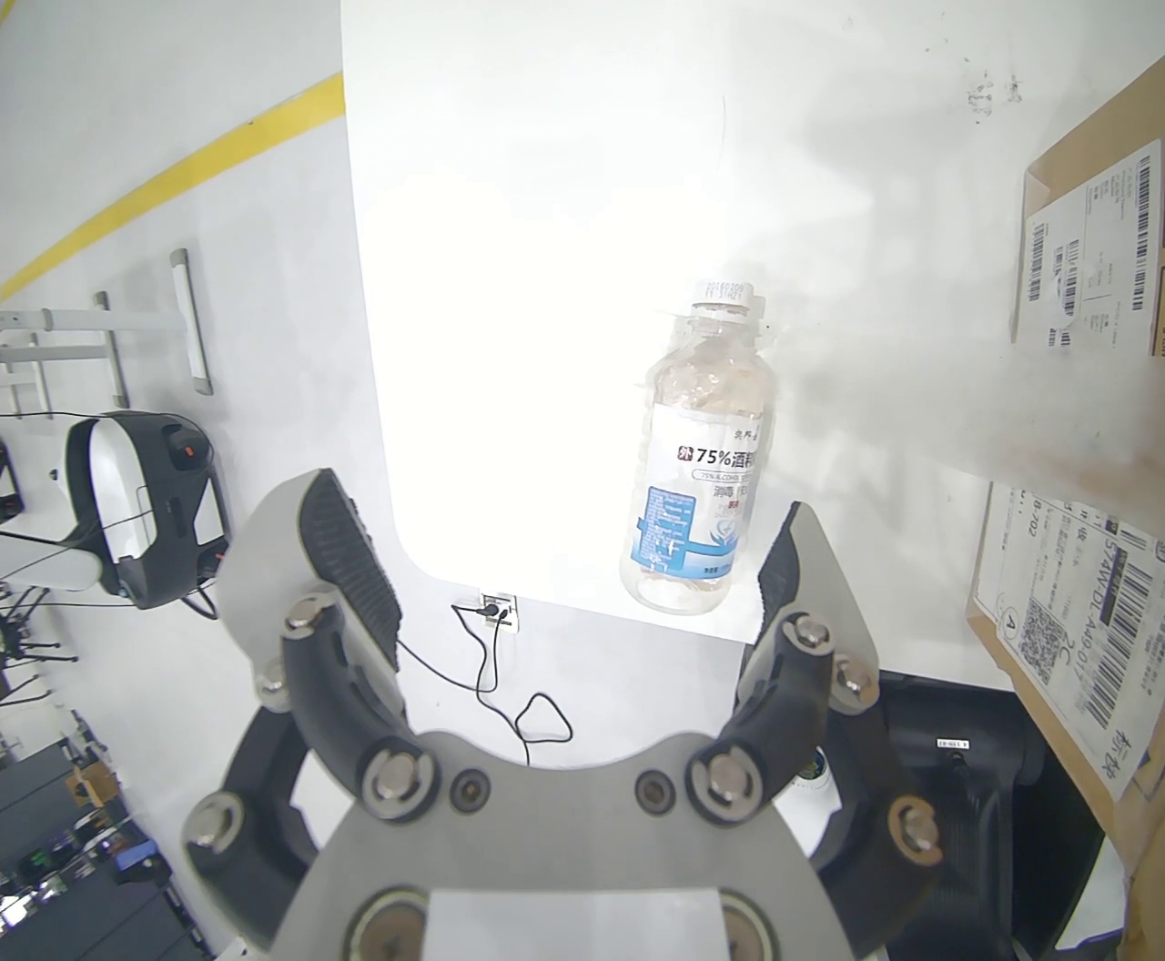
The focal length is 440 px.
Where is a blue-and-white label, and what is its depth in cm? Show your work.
Pixel: (702, 459)
Edge pixels: (682, 577), (707, 414)
Apparent span = √((707 − 682)² + (577 − 414)²) = 165 px
Actual span ≈ 8.7 cm
Distance = focal length × actual span / apparent span = 440 × 8.7 / 165 = 23.2 cm
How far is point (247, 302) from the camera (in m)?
1.294
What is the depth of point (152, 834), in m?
3.243
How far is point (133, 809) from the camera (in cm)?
330.3
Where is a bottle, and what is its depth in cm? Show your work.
Pixel: (710, 391)
Edge pixels: (676, 614), (725, 281)
Apparent span = √((725 − 676)² + (614 − 281)²) = 337 px
Actual span ≈ 17.6 cm
Distance = focal length × actual span / apparent span = 440 × 17.6 / 337 = 23.0 cm
